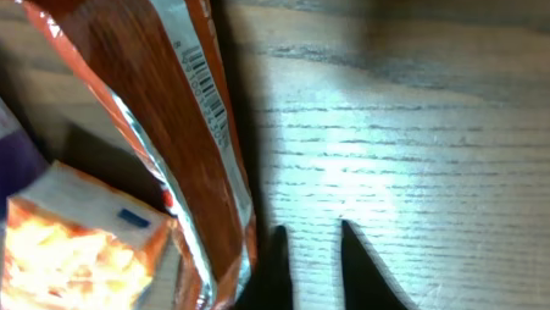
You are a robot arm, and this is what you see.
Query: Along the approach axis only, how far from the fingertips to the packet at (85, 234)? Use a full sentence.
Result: Counting only the direction the gripper points, the packet at (85, 234) is ahead of the jaw tips by 3.4 centimeters.
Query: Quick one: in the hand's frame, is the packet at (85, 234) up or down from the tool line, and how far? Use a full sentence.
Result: The up/down offset of the packet at (85, 234) from the tool axis, in the end effector's frame, is 2.4 centimeters down.
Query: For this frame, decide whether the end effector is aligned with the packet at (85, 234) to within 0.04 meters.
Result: No
